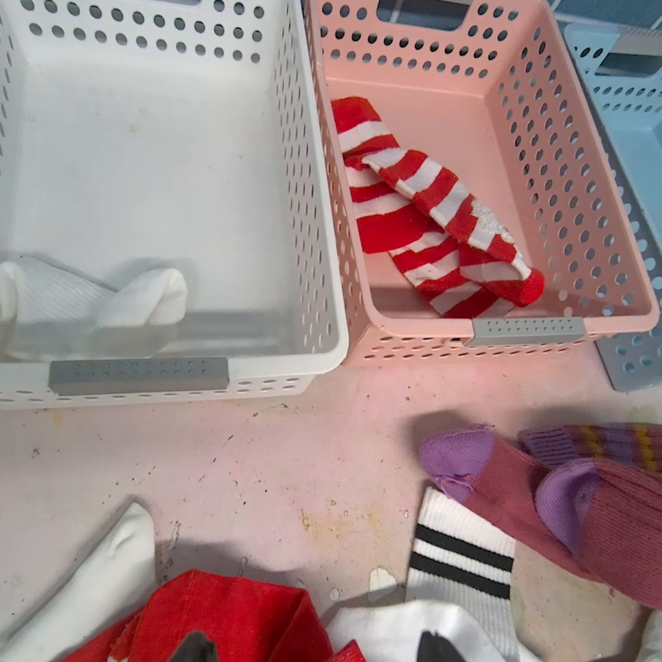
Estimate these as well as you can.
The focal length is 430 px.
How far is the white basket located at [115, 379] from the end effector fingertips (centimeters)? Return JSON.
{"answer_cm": 15.4}
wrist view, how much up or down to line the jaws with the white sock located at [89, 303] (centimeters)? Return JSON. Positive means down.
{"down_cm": -0.9}
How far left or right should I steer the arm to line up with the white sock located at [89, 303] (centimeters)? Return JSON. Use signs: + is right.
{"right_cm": -14.6}
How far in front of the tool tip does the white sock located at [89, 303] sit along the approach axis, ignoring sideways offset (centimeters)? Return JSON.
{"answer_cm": 20.9}
